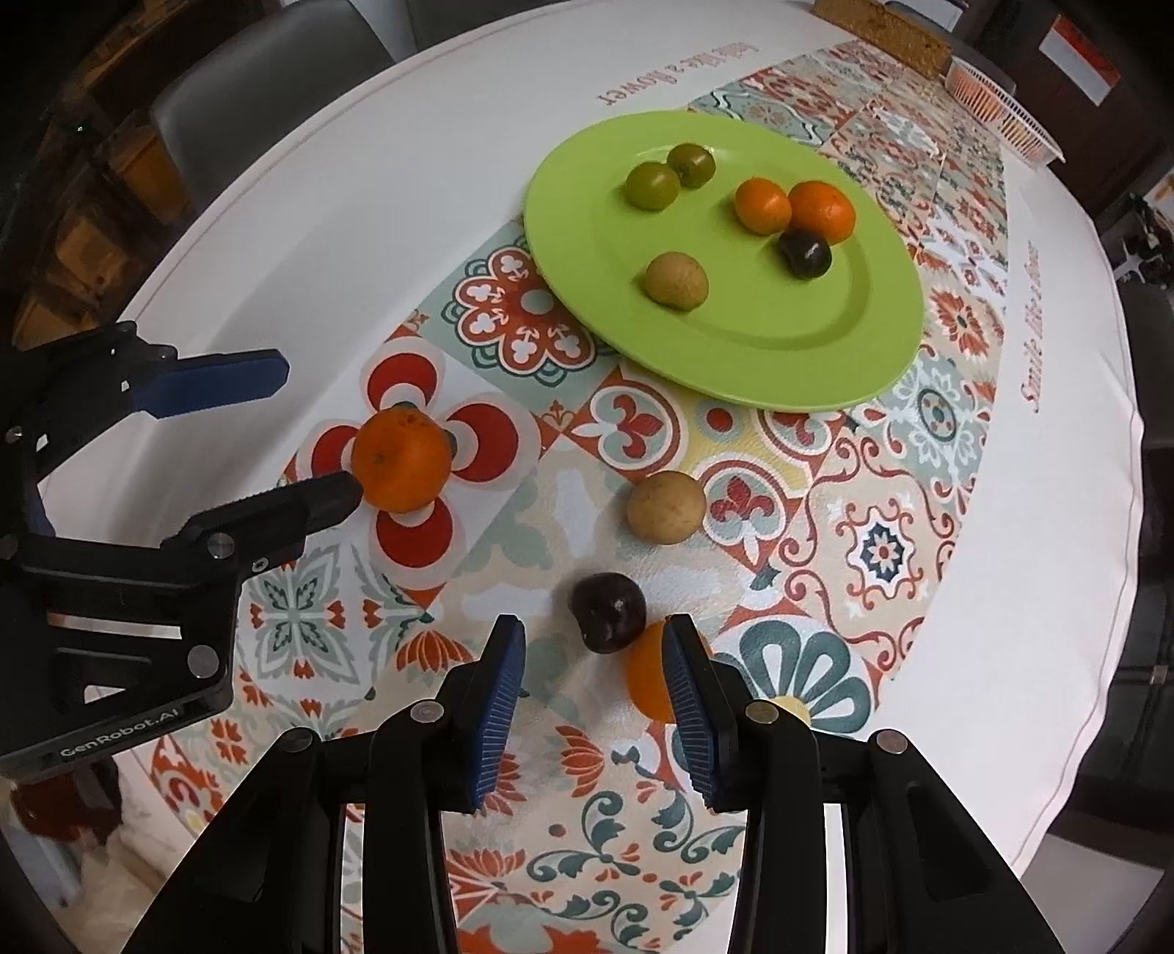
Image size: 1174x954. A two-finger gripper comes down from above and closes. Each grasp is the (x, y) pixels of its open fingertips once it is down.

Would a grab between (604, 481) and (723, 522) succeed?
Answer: Yes

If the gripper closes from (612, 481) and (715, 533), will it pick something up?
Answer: Yes

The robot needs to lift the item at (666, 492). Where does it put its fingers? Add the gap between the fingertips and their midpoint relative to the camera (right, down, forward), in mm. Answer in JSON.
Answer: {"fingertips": [[618, 467], [704, 558]], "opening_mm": 49, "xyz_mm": [26, 3, 174]}

